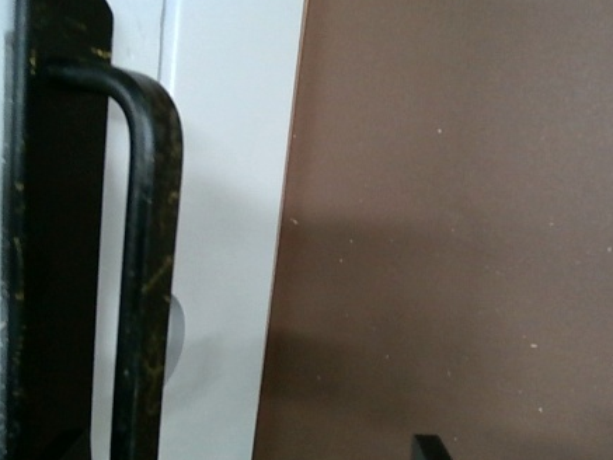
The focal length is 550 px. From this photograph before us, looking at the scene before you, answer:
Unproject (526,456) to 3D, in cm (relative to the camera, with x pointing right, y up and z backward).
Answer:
(10.3, -10.6, -25.1)

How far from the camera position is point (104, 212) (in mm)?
153

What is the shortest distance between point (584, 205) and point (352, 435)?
15.8 centimetres

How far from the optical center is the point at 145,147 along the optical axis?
0.380 feet

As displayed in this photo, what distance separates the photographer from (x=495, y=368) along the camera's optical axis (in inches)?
9.99

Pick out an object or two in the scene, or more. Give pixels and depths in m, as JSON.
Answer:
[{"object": "handle bar", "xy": [149, 340], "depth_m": 0.121}]

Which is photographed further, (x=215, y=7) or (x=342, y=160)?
(x=342, y=160)

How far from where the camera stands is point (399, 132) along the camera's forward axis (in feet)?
0.860

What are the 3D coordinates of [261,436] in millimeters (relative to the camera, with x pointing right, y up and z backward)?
(-26, -117, -301)

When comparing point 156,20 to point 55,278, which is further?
point 156,20

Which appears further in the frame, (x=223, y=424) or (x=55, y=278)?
(x=223, y=424)

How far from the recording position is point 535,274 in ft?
0.804

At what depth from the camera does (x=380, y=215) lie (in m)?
0.268

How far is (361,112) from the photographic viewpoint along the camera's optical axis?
26.8 centimetres

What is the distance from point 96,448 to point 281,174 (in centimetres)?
15.8

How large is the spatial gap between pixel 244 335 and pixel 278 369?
38 millimetres

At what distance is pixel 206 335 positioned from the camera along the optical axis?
23.4 centimetres

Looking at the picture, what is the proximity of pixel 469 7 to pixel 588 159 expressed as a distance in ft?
0.276
